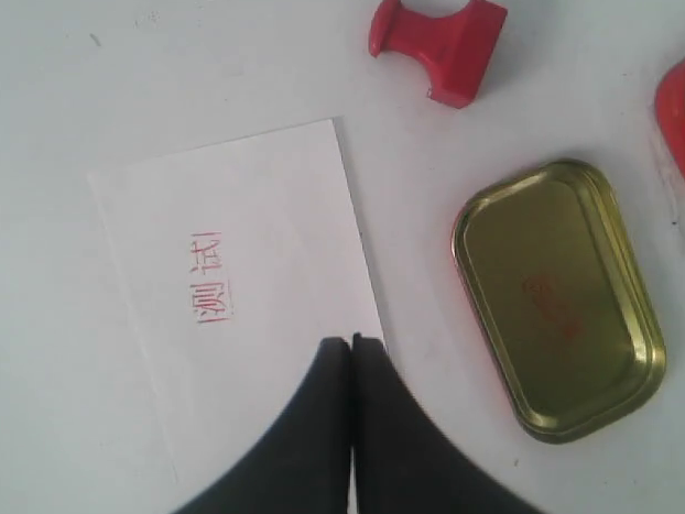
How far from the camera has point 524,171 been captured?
262 mm

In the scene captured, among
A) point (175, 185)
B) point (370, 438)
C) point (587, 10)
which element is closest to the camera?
point (370, 438)

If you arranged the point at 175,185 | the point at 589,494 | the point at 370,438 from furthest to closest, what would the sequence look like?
1. the point at 589,494
2. the point at 175,185
3. the point at 370,438

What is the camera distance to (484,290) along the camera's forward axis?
0.866 ft

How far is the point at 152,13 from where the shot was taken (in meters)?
0.226

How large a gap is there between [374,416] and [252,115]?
18.1 centimetres

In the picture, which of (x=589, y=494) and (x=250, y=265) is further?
(x=589, y=494)

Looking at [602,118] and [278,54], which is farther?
[602,118]

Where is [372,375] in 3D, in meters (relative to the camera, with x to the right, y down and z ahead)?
(0.005, 0.021, 0.097)

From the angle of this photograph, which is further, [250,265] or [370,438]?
[250,265]

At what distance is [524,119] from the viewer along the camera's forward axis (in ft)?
0.851

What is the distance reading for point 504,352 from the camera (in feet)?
0.883

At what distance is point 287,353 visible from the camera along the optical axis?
25.2cm

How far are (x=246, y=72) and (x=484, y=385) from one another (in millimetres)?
186

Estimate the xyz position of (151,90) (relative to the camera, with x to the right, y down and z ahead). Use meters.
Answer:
(-0.081, -0.071, 0.229)

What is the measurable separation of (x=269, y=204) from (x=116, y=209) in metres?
0.064

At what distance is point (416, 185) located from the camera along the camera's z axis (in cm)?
25.4

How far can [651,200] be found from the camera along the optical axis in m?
0.277

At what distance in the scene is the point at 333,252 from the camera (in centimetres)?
25.0

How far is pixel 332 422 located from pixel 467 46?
7.55 inches

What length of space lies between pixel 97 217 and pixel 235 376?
0.092 m

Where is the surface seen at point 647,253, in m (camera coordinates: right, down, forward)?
(0.156, -0.002, 0.280)

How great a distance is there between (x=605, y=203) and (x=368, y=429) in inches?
9.00
